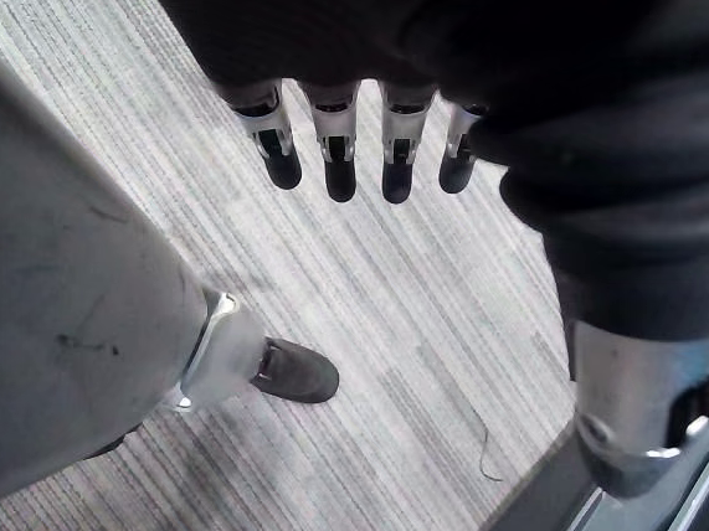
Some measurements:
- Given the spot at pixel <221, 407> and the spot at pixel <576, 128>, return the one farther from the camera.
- the spot at pixel <221, 407>
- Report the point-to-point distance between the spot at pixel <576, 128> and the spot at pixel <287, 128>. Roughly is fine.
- 12 centimetres
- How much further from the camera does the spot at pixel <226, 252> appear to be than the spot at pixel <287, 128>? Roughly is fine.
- 36 centimetres
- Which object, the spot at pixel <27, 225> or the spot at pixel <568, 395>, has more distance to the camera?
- the spot at pixel <568, 395>
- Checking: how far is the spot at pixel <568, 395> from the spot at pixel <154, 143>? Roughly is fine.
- 72 centimetres
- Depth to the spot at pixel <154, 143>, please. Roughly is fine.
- 52 centimetres
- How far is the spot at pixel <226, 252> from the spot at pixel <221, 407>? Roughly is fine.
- 20 centimetres
